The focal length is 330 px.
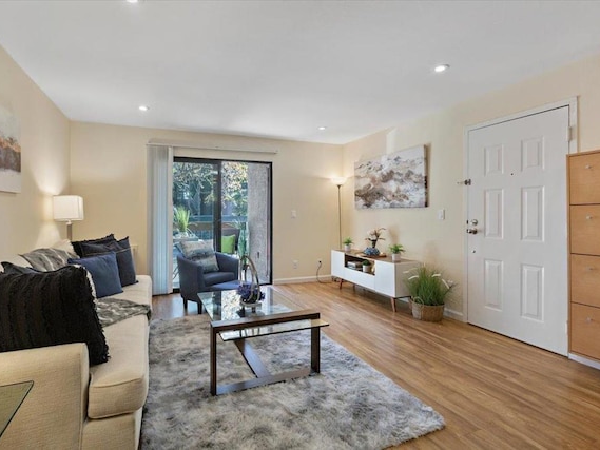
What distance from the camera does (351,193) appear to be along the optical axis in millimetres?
5614

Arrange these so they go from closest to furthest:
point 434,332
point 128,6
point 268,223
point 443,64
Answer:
point 128,6
point 443,64
point 434,332
point 268,223

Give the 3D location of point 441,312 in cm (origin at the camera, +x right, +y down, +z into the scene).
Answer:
(153, 95, 359)

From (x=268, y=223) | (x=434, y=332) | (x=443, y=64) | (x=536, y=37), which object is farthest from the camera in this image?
(x=268, y=223)

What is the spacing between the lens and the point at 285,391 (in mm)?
2111

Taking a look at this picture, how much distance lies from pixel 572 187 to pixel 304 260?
3815 millimetres

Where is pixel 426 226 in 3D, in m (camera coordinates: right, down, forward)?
(1.55, 0.01, 4.06)

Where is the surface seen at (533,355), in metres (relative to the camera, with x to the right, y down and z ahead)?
(1.92, 1.08, 2.75)

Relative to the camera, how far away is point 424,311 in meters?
3.58

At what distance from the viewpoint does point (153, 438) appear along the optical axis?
1645mm

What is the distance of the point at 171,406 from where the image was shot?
1.92 metres

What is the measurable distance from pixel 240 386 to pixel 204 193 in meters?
3.41

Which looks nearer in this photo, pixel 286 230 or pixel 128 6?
pixel 128 6

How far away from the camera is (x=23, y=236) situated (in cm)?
279

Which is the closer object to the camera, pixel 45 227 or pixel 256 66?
pixel 256 66

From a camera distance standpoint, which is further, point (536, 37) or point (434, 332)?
point (434, 332)

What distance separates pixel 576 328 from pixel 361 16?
2.66m

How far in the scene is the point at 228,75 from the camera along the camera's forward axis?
2.90 metres

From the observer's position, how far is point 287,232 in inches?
216

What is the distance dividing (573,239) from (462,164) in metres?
1.40

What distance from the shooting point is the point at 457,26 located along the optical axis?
2193 mm

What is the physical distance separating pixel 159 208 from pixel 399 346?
11.8 feet

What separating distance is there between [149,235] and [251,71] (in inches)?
113
